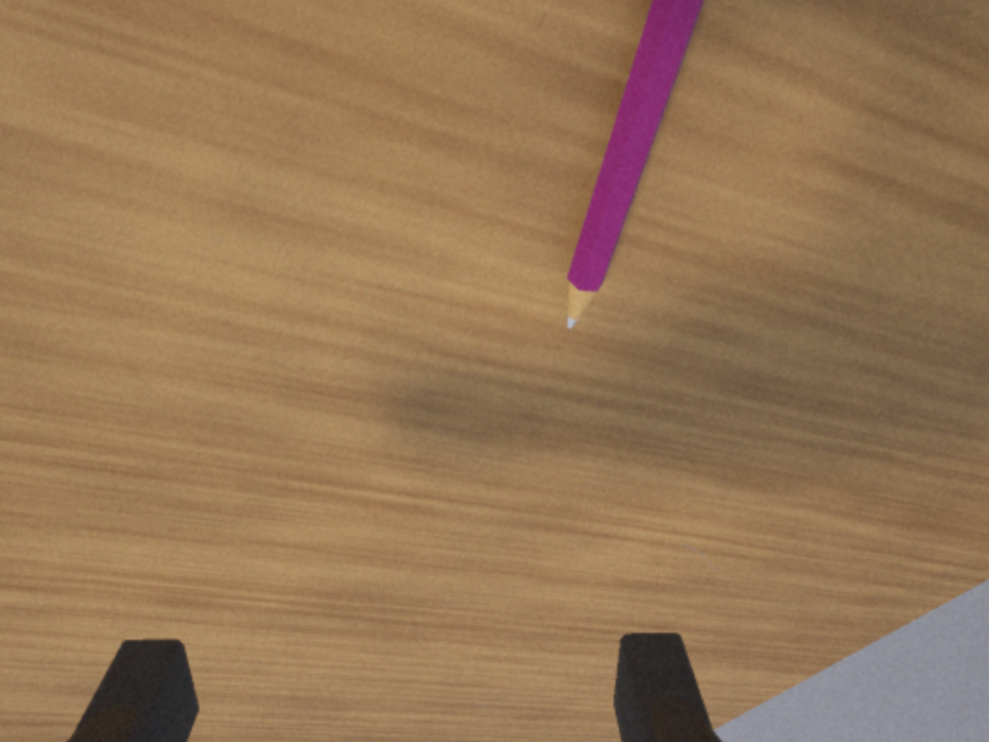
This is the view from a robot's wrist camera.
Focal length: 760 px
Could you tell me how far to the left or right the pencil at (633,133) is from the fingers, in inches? right 1.5 inches
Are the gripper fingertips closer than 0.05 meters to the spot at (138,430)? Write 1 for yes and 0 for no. 0
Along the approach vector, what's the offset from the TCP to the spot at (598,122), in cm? approximately 5.5 centimeters
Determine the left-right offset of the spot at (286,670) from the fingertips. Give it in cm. left 6.5 centimeters
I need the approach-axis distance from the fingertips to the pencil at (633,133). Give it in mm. approximately 48 millimeters
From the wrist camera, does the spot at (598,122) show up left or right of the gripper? right
